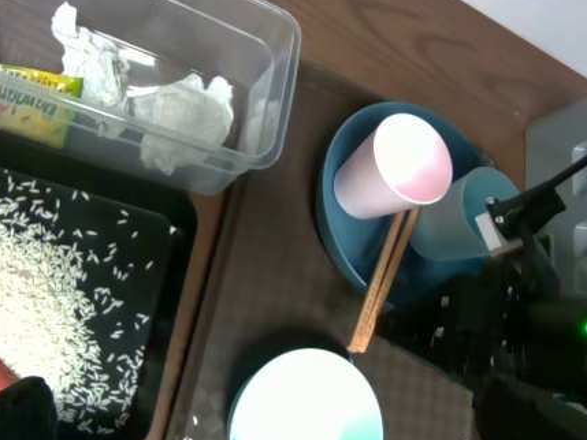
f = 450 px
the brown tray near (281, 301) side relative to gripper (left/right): right
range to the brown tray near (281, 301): 38 cm
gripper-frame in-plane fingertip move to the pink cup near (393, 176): 10 cm to the right, 4 cm down
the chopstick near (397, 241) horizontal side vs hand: right
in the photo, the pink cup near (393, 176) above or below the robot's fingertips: above
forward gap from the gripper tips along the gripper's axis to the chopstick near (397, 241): 27 cm
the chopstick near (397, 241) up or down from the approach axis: down
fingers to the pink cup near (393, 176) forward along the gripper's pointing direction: 27 cm
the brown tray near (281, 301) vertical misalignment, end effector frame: 14 cm down
